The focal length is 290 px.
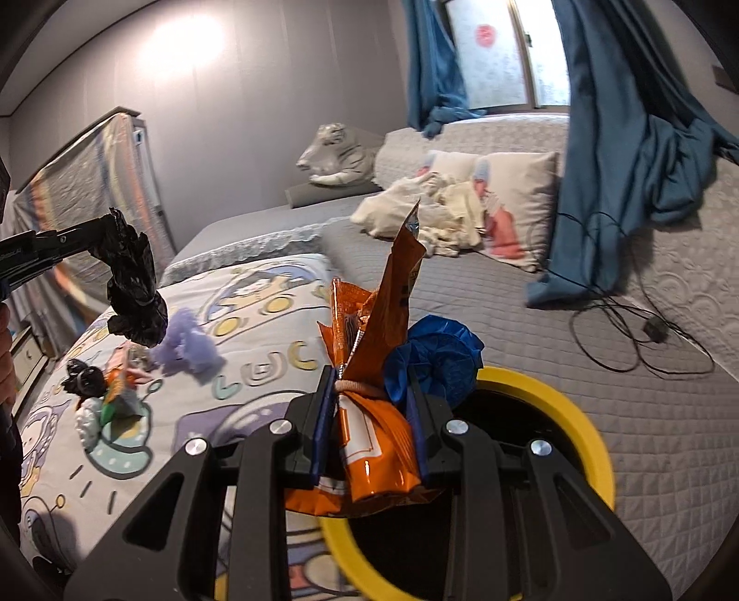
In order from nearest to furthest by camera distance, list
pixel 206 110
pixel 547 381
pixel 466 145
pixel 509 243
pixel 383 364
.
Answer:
pixel 383 364, pixel 547 381, pixel 509 243, pixel 466 145, pixel 206 110

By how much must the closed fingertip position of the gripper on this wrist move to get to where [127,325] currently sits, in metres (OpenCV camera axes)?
(-0.186, -0.017, 0.028)

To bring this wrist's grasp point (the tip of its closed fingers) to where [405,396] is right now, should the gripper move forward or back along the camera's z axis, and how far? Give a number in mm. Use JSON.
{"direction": "back", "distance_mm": 27}

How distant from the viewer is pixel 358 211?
1.11 metres

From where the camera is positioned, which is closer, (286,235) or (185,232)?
(286,235)

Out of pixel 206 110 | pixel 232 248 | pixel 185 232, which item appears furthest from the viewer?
pixel 185 232

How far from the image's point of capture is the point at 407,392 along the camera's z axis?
10.1 cm

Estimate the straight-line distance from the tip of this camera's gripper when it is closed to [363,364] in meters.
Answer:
0.03

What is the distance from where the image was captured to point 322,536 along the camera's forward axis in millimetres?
156

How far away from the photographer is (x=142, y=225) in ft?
4.76

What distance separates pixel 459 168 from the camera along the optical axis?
1.02m

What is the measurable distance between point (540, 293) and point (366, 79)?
2.34m

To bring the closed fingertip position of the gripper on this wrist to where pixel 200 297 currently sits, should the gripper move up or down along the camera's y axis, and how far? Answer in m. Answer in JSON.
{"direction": "up", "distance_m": 0.043}

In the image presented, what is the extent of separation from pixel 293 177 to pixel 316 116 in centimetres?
55.8

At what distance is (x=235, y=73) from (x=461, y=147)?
191.3cm

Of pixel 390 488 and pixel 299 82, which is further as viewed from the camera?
pixel 299 82

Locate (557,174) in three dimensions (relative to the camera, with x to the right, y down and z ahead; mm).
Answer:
(554, -373, 641)

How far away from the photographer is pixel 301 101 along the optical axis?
1.84 metres

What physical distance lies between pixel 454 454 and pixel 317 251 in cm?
143.0

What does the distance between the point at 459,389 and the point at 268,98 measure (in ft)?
8.12

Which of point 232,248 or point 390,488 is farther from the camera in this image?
point 232,248

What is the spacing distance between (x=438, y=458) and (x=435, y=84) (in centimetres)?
196.5

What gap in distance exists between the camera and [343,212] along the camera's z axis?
1.57 metres

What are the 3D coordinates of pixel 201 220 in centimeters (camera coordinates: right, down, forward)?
(-142.3, -67.4, 203.0)

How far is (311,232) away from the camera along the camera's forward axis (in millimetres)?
1419

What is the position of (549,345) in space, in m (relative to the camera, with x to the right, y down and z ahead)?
(0.337, 0.083, 0.451)

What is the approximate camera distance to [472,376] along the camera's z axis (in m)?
0.13
